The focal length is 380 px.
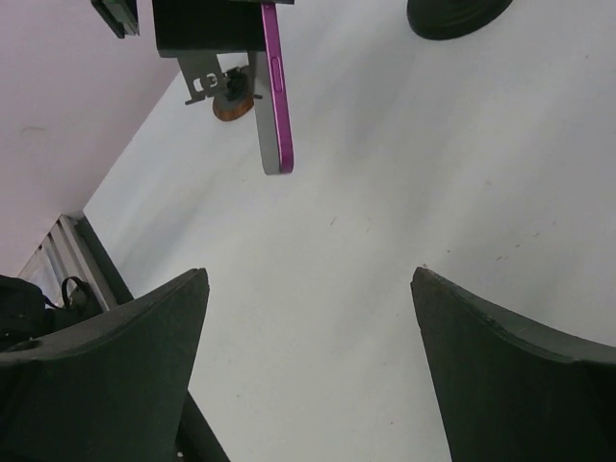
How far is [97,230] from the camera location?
626mm

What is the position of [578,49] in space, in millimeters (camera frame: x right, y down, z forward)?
(224, -155, 313)

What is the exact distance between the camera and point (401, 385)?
0.949 ft

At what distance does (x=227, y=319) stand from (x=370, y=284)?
0.166 metres

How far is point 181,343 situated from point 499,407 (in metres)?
0.091

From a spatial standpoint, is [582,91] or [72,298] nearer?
[582,91]

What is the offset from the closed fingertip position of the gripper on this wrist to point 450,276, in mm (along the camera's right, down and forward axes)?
(112, 17, 150)

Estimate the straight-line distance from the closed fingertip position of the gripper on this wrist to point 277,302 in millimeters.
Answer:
237

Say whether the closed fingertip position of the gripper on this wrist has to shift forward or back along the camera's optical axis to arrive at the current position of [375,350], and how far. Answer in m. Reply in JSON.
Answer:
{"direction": "forward", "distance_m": 0.160}

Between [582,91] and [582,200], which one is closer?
[582,200]

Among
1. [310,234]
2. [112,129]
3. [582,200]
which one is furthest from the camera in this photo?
[112,129]

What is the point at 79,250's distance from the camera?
0.619 metres

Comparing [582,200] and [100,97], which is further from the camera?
[100,97]

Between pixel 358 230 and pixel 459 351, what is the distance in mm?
260

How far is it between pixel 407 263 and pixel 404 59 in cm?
23.3

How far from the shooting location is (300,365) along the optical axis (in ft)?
1.118

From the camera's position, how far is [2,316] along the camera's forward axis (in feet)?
1.295

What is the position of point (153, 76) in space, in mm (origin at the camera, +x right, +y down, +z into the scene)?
(-294, -291, 692)

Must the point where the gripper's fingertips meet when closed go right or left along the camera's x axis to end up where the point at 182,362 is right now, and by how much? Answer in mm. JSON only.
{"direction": "left", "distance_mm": 41}

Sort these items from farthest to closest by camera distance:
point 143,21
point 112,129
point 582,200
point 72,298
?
1. point 112,129
2. point 143,21
3. point 72,298
4. point 582,200

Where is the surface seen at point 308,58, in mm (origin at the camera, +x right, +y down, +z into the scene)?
(-5, -233, 497)

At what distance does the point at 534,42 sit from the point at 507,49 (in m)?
0.022

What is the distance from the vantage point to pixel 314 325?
34.8 cm

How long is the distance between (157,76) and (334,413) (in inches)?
26.09

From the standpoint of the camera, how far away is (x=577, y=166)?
281mm

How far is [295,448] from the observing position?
0.315 meters

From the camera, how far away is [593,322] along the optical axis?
24.2cm
